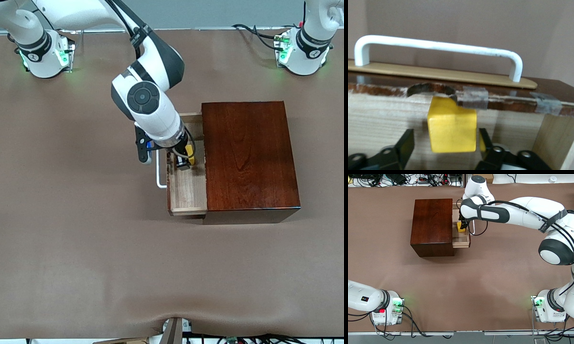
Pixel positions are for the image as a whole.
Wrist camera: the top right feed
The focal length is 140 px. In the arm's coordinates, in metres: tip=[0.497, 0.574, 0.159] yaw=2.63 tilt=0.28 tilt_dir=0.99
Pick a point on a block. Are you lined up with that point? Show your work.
Block: at (452, 127)
Spot straight below the gripper: (446, 133)
Offset right in the image ≈ 0.008 m
Offset up in the image ≈ 0.021 m
Image right, in the arm's axes = (cos(yaw), sin(yaw)) = (cos(2.63), sin(2.63)) = (-0.872, 0.490)
Image up, in the arm's axes = (-sin(yaw), cos(yaw)) = (-0.490, -0.872)
Move = offset right × image right + offset up × image up = 0.008 × (-0.872, 0.490) + 0.021 × (-0.490, -0.872) = (-0.017, -0.014) m
Goal = tip + move = (0.497, 0.574) + (-0.017, -0.014) = (0.480, 0.560) m
Distance to move = √((-0.017)² + (-0.014)²) = 0.022 m
Lined up (within 0.02 m)? 0.022 ≥ 0.02, so no
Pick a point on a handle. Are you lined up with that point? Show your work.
Handle: at (440, 47)
Spot straight below the gripper: (446, 133)
Offset right in the image ≈ -0.002 m
Offset up in the image ≈ 0.095 m
Image right, in the arm's axes = (cos(yaw), sin(yaw)) = (cos(2.63), sin(2.63)) = (-0.872, 0.490)
Image up, in the arm's axes = (-sin(yaw), cos(yaw)) = (-0.490, -0.872)
Move = offset right × image right + offset up × image up = -0.002 × (-0.872, 0.490) + 0.095 × (-0.490, -0.872) = (-0.045, -0.084) m
Goal = tip + move = (0.497, 0.574) + (-0.045, -0.084) = (0.452, 0.490) m
Distance to move = √((-0.045)² + (-0.084)²) = 0.095 m
Lined up (within 0.02 m)? 0.095 ≥ 0.02, so no
